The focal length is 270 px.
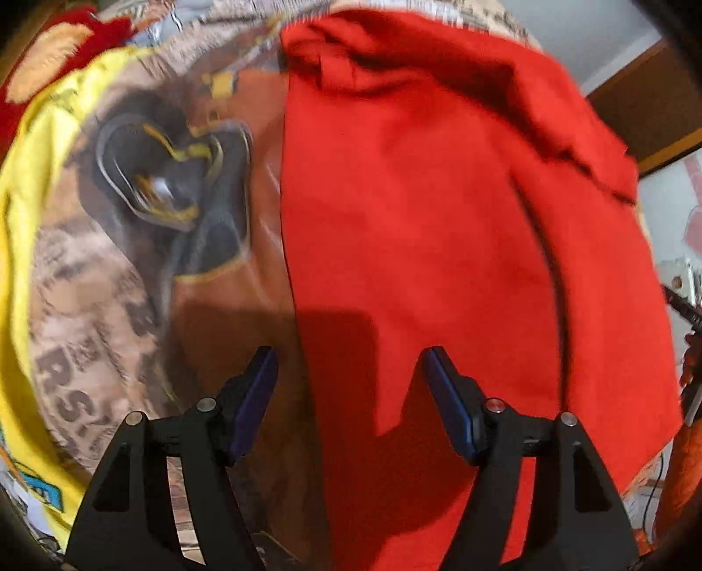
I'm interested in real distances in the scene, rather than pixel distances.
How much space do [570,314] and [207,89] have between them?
308 mm

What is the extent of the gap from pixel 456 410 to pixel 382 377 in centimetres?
4.0

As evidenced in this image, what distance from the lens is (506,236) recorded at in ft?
0.406

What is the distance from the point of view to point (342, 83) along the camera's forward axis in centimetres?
14.8

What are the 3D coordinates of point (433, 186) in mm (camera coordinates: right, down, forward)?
(43, -51, 131)

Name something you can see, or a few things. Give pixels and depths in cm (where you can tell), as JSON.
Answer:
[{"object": "large red garment", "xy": [439, 229], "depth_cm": 12.6}, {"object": "yellow cloth", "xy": [31, 220]}, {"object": "newspaper-print blanket", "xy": [97, 308]}]

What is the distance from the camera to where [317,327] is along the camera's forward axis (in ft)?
0.363

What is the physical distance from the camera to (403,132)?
14.0 centimetres

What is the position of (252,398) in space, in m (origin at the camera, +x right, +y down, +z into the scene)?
(-0.032, 0.037, 0.076)

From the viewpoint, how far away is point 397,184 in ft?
0.429

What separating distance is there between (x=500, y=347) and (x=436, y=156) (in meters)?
0.107

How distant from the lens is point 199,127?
0.464 ft

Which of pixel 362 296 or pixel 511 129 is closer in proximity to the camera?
pixel 362 296

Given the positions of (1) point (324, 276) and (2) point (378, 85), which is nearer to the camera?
(1) point (324, 276)

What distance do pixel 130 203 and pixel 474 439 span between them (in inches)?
6.69

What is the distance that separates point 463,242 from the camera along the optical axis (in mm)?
125

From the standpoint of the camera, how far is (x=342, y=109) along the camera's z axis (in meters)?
0.146
